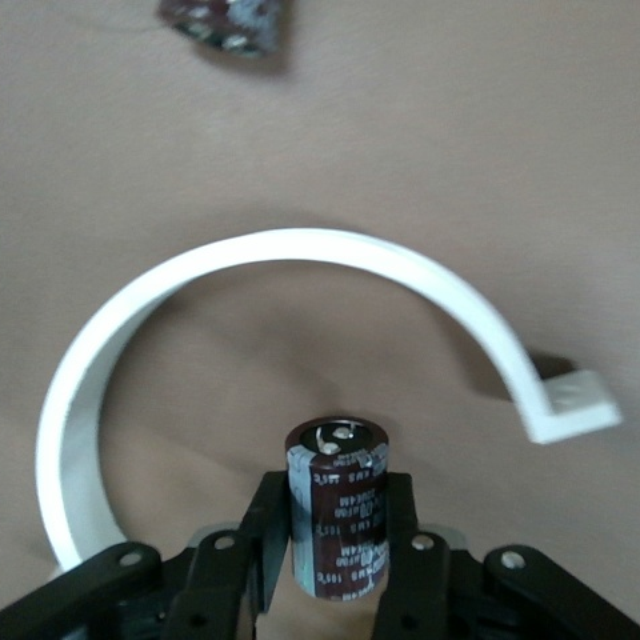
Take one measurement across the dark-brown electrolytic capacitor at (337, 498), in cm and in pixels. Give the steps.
Actual size: about 5.2 cm
Endpoints: (337, 416), (337, 600)
Size in the image = 600 - 416 = 184 px
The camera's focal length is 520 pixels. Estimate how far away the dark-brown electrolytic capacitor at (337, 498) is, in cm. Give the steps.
Distance = focal length * actual size / size in the image = 520 * 5.2 / 184 = 14.7 cm
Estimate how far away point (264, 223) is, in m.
0.16
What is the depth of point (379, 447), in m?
0.15
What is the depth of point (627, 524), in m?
0.19
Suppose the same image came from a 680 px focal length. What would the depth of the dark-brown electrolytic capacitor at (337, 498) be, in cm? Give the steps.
Distance = focal length * actual size / size in the image = 680 * 5.2 / 184 = 19.2 cm
